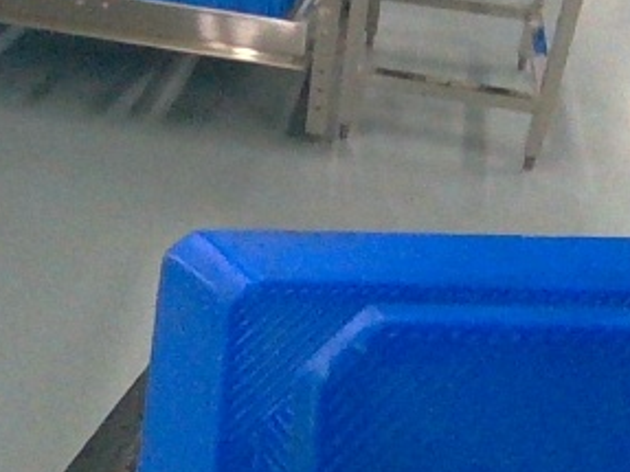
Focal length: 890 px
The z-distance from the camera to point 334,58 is 202.5 centimetres.
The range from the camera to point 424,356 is 6.5 centimetres.
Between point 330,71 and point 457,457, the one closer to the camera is point 457,457.
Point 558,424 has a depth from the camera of 6.5 centimetres.
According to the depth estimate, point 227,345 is 6.6 centimetres from the camera.
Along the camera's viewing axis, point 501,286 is 6.7 centimetres out.
